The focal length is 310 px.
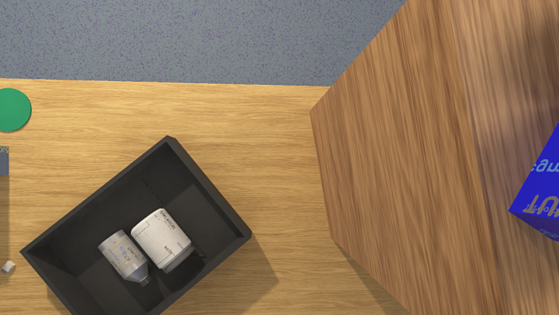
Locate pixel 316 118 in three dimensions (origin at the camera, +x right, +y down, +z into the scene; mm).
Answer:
(86, -91, 726)

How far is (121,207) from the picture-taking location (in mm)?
759

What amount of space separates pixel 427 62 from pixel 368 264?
35.8 centimetres

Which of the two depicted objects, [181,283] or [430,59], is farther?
[181,283]

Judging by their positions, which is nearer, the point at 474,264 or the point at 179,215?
the point at 474,264

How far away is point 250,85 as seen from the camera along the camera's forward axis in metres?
0.793

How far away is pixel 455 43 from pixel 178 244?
2.122 feet

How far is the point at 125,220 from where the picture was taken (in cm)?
75.9

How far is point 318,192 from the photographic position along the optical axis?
2.610ft

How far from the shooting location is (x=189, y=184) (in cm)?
77.2

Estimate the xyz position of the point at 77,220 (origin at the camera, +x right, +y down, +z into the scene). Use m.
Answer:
(-0.487, 0.152, 0.749)

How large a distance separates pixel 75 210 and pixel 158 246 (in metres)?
0.201

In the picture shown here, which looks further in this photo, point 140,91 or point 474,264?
point 140,91

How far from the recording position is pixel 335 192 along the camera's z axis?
661 millimetres

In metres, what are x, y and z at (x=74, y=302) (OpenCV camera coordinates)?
(-0.453, 0.321, 0.689)

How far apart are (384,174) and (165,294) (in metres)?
0.636

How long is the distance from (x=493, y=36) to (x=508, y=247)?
0.492ft

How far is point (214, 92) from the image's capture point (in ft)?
2.581

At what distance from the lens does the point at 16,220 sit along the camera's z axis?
745 millimetres

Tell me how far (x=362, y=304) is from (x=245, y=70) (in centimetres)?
115.7

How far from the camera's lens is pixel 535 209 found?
199 millimetres
